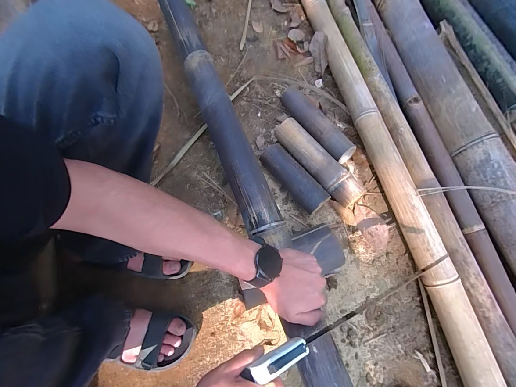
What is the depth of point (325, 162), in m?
0.569
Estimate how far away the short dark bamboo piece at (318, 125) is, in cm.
63.7
